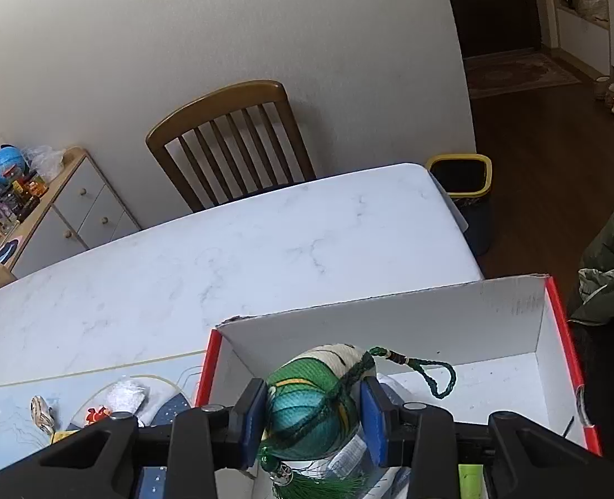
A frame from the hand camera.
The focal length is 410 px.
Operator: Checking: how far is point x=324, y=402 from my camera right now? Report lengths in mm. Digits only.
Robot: 123
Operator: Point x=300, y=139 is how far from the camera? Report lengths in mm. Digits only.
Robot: 1193
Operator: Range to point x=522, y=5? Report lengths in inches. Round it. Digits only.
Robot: 89
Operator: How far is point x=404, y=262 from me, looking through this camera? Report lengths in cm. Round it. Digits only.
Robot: 48
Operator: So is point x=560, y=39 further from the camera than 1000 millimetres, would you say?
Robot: Yes
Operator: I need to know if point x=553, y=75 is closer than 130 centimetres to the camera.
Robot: No
